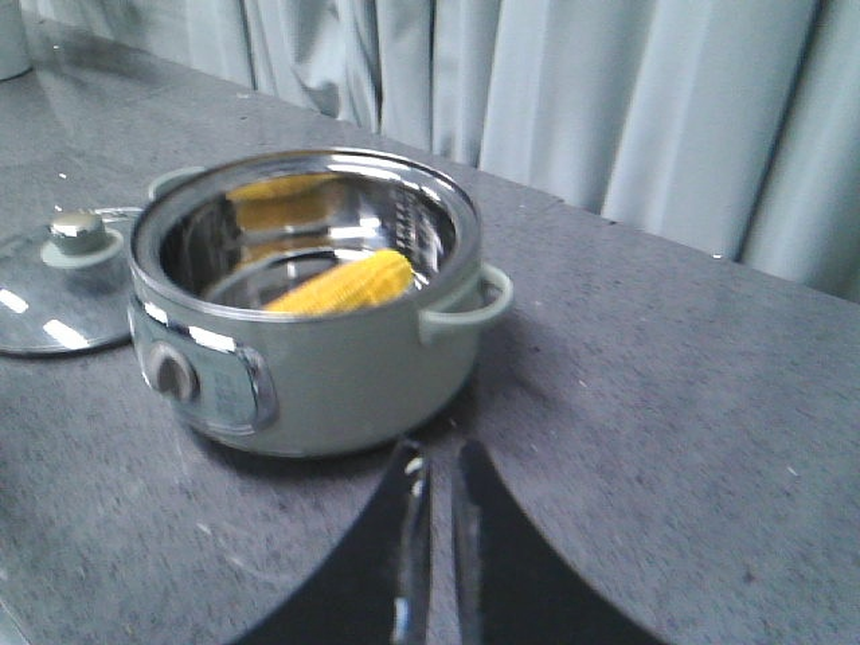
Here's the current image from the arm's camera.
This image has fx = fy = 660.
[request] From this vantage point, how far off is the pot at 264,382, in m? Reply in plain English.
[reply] The estimated depth of the pot at 264,382 from the camera is 0.376m.
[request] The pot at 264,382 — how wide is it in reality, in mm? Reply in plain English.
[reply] The pot at 264,382 is roughly 230mm across.
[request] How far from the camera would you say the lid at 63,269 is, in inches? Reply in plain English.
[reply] The camera is separated from the lid at 63,269 by 22.8in.
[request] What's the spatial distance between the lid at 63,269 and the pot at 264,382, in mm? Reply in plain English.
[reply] Taking depth into account, the lid at 63,269 and the pot at 264,382 are 313mm apart.
